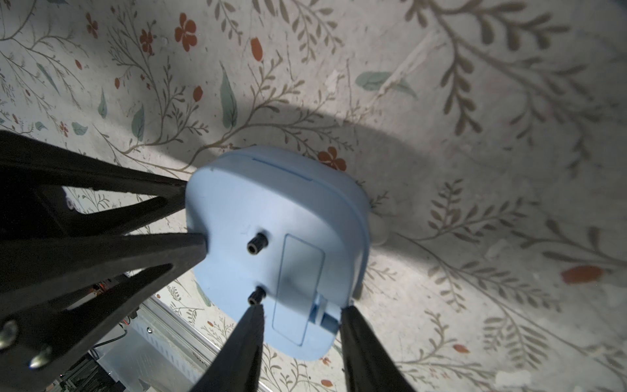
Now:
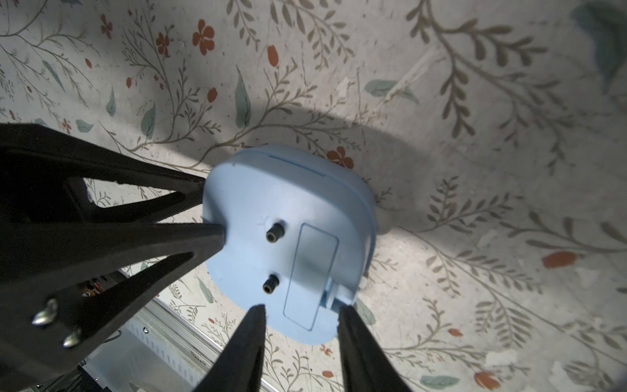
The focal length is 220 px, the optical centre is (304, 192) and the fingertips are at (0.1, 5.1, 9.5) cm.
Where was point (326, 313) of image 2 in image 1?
[316, 329]
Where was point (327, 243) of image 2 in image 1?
[313, 256]
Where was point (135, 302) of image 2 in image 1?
[111, 317]
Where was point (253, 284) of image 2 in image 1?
[239, 296]
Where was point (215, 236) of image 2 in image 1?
[195, 246]
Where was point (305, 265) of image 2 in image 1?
[291, 278]
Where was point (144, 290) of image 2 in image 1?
[119, 304]
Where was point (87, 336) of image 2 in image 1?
[57, 355]
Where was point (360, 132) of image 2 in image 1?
[352, 131]
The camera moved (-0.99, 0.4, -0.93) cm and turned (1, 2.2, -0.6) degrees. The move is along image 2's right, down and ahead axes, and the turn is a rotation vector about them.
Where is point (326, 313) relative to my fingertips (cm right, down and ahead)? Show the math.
Same point in image 1: (316, 329)
Lens distortion: small
Corrected for the turn = (316, 329) rotated by (-1, -2.2, 0.6) degrees = (306, 334)
Shift in y = 334 - 313 = 21 px
Pixels from centre = 334 - 192 = 142 px
Depth = (focal length · move down - pixels from centre · move ahead) / shift = (220 · 0.4 - 142 · (-0.93)) / 21 = (88 - (-132.06)) / 21 = 220.06 / 21 = 10.5 cm
Right of the camera ≈ 1.1 cm
Down from the camera ≈ 5.4 cm
Offset = (right, down, depth) - fingertips = (1.1, 5.4, 10.5) - (0.1, 5.1, 9.5) = (1.0, 0.3, 1.0) cm
Between the fingers? maybe
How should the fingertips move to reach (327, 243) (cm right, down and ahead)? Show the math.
Same point in image 1: (313, 256)
Lens distortion: small
Corrected for the turn = (313, 256) rotated by (-1, -2.2, 0.6) degrees = (304, 260)
Shift in x = 304 - 327 = -23 px
Pixels from centre = 304 - 304 = 0 px
Depth = (focal length · move right - pixels from centre · move ahead) / shift = (220 · (-0.99) - 0 · (-0.93)) / (-23) = (-217.8 - 0) / (-23) = -217.8 / (-23) = 9.5 cm
Right of the camera = (x - centre x) · depth / focal length = (327 - 304) · 9.5 / 220 = 1.0 cm
Down from the camera = (y - centre y) · depth / focal length = (243 - 192) · 9.5 / 220 = 2.2 cm
Offset = (right, down, depth) - fingertips = (1.0, 2.2, 9.5) - (0.1, 5.1, 9.5) = (0.9, -2.9, 0.0) cm
Between the fingers? no
